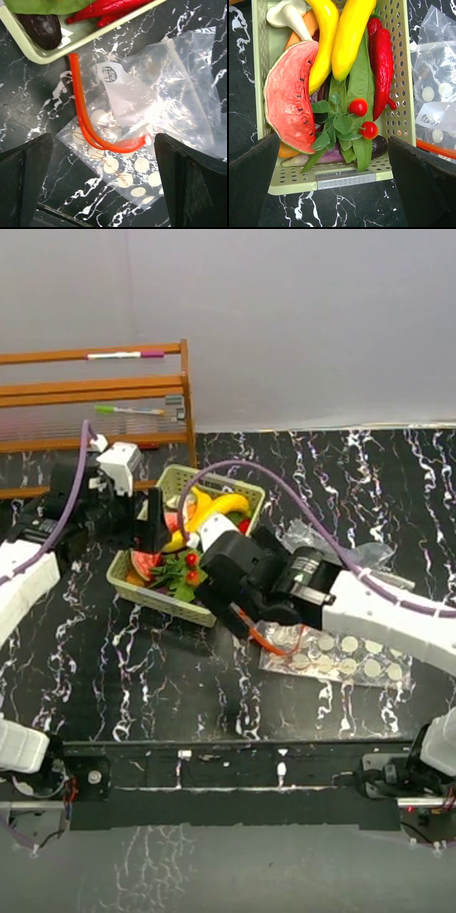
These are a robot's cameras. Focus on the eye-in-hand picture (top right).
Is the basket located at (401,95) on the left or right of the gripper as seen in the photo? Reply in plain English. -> Right!
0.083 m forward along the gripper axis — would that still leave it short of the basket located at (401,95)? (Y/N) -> Y.
